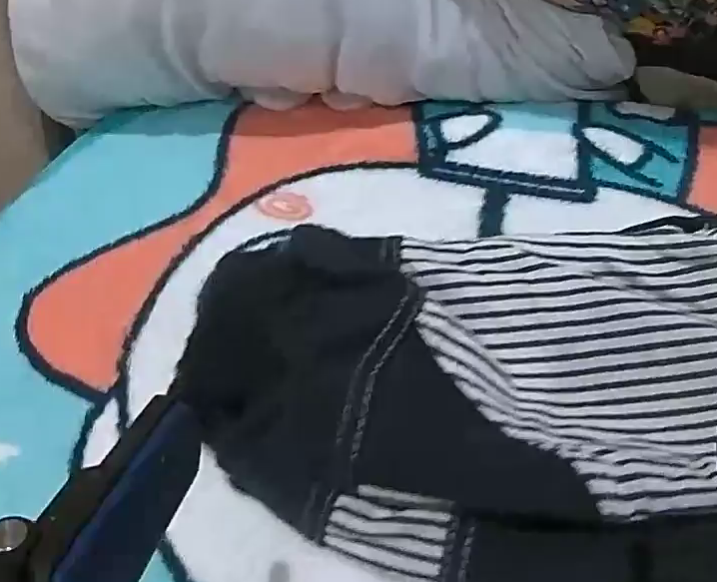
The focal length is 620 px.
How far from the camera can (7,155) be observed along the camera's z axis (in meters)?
0.562

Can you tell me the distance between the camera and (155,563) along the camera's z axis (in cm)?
20.2

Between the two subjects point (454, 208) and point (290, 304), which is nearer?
point (290, 304)

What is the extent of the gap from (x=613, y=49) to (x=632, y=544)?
0.261m

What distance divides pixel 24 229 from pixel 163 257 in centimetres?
12.6

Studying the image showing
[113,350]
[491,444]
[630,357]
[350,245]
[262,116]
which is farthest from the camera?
[262,116]

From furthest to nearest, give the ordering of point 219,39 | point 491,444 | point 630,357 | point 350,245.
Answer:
1. point 219,39
2. point 350,245
3. point 630,357
4. point 491,444

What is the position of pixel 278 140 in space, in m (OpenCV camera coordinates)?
(-0.053, -0.094, 0.381)

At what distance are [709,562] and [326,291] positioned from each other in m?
0.161

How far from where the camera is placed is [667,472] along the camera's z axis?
0.164 metres

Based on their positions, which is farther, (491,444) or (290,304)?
(290,304)

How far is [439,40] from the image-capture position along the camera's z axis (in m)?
0.319

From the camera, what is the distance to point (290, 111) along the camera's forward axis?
0.404m

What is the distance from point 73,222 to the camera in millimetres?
355

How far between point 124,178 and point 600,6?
309 millimetres

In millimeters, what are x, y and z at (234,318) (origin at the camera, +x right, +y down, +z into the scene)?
(-45, 11, 220)

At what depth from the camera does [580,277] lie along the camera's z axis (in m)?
0.230

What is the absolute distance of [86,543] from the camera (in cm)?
7.6

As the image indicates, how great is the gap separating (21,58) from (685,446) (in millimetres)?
501

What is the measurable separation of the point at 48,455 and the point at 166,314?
0.293ft

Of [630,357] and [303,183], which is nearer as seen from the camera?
[630,357]

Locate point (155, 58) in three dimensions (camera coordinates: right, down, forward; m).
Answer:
(-0.136, -0.144, 0.361)

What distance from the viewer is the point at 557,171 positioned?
1.004ft
